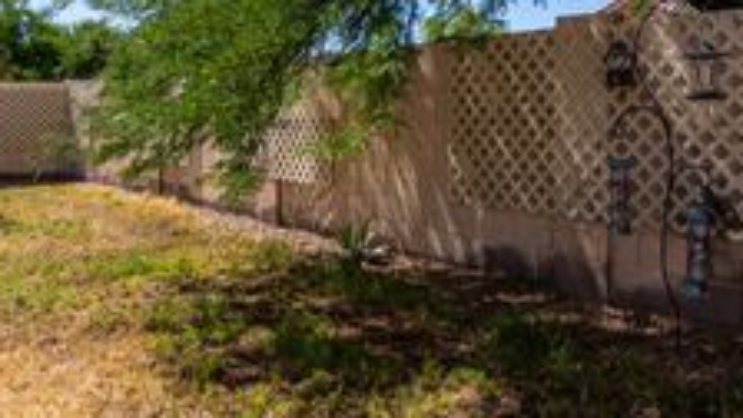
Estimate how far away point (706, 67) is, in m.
4.328
